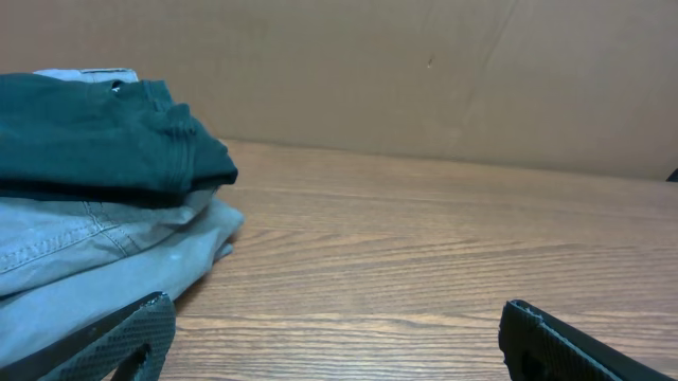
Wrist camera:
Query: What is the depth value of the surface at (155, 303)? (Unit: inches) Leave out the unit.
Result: 3.4
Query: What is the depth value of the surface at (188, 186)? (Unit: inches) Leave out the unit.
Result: 10.0
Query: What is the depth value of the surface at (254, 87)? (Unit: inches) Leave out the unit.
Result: 21.6
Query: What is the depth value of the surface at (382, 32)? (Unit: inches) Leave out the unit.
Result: 20.7
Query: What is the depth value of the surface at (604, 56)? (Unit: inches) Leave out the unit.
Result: 23.7
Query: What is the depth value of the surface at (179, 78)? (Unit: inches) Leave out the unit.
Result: 20.7
